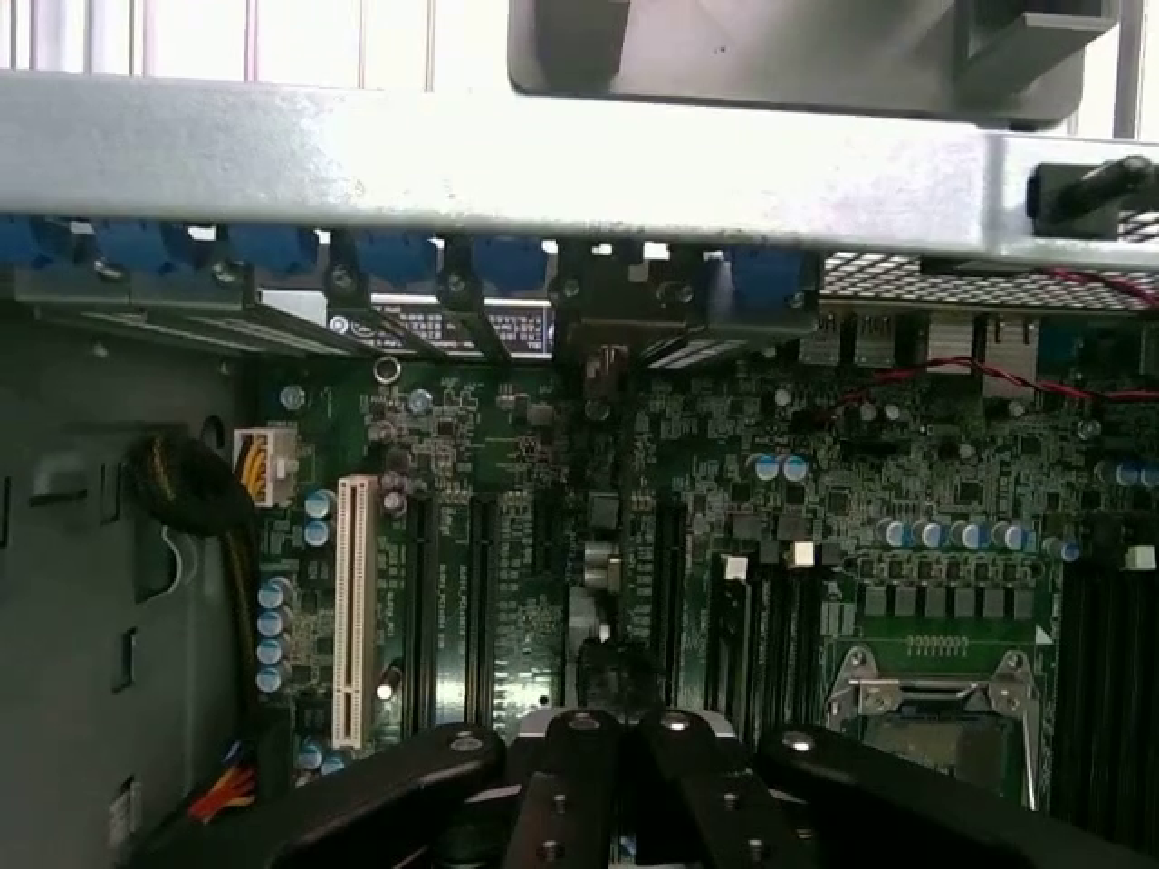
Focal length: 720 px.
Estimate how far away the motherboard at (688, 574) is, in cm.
24.5
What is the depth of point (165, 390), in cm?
18.8
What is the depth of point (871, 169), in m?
0.088
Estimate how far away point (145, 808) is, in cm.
18.6
